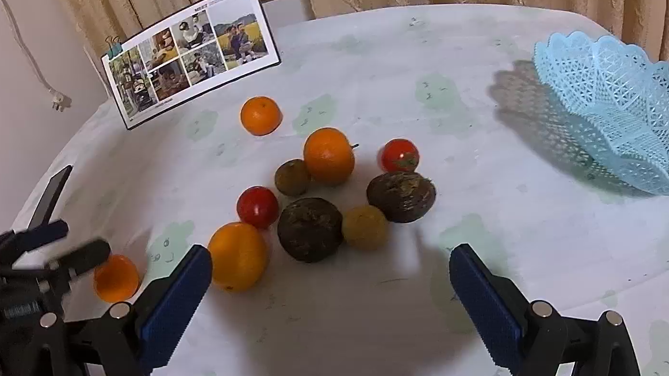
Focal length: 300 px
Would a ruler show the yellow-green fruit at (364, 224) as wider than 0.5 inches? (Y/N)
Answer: Y
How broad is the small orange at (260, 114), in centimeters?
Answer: Approximately 3.8 centimeters.
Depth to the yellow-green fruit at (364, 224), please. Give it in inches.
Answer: Its depth is about 6.1 inches.
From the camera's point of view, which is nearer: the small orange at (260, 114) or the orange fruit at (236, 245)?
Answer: The nearer one is the orange fruit.
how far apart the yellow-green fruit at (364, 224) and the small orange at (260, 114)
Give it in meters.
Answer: Looks like 0.165 meters.
